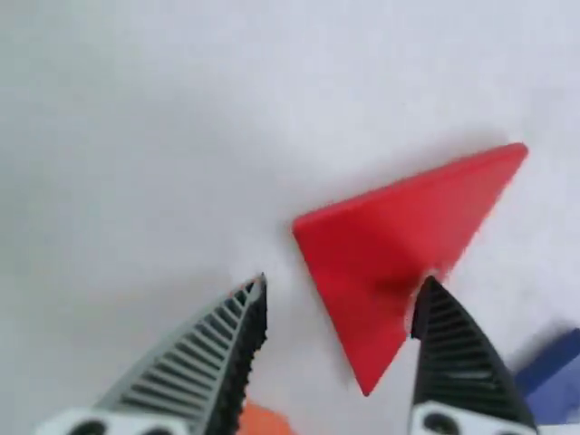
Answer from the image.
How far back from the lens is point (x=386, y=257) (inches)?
4.9 in

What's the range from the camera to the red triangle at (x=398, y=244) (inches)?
4.9 in

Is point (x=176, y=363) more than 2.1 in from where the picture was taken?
yep

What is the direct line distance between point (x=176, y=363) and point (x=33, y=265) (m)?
0.084 m

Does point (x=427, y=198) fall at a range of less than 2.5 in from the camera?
nope

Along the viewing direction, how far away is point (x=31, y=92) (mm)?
121 mm

